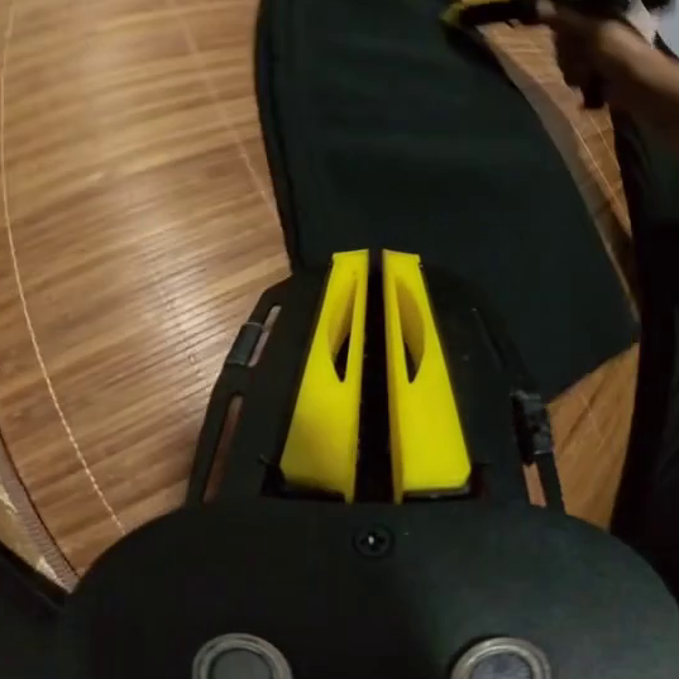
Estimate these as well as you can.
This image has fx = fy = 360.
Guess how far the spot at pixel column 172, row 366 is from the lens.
210 mm
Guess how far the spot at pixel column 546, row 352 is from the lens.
295 mm
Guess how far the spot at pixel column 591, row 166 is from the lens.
397 mm
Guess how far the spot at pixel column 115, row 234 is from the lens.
207 mm
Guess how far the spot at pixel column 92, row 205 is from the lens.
203 mm
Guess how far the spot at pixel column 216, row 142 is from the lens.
239 mm
